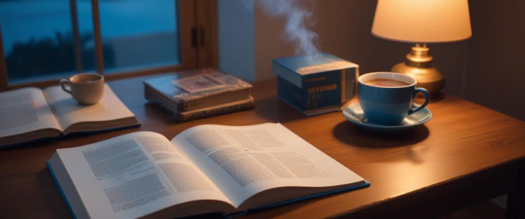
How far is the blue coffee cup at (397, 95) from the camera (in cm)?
103.6
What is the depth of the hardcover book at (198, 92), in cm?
120.4
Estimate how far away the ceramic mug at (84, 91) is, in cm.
114.1
